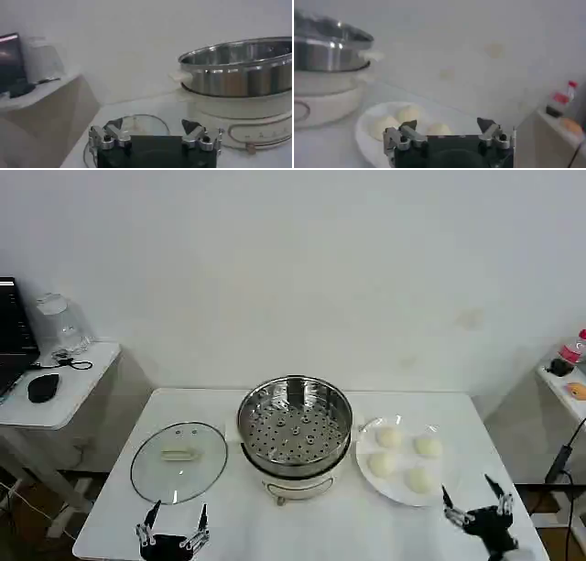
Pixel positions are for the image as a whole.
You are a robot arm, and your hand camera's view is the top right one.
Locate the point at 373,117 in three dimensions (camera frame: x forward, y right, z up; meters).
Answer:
(0.438, -0.201, -0.093)

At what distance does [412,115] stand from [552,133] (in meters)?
0.529

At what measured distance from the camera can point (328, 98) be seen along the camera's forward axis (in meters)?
0.341

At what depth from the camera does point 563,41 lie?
0.624 metres

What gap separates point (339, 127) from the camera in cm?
38.8

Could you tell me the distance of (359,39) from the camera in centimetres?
48.0

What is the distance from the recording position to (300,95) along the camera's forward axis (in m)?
0.308

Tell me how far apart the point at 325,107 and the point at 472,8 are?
595 mm

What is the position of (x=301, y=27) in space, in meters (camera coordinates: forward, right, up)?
(0.457, -0.432, 0.181)

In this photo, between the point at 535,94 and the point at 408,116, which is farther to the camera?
the point at 535,94

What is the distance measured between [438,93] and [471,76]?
17.6 centimetres

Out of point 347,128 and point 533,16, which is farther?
point 533,16

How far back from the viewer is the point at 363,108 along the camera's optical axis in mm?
493

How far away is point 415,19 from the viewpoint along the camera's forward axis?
0.626m

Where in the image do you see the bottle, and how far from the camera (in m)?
(567, 92), 0.636 m

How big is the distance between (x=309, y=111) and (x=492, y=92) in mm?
662

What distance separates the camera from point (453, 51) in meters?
0.659
